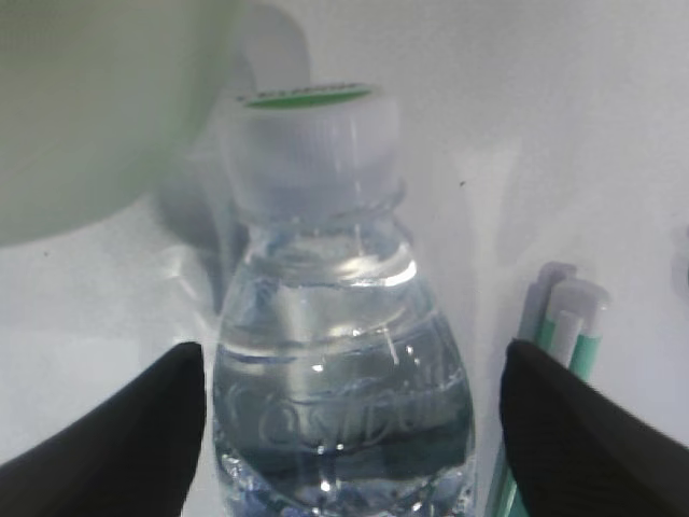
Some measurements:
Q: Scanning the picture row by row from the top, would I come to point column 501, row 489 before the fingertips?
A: no
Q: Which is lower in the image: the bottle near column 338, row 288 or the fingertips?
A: the fingertips
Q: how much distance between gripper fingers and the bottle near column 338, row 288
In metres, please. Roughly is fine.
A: 0.02
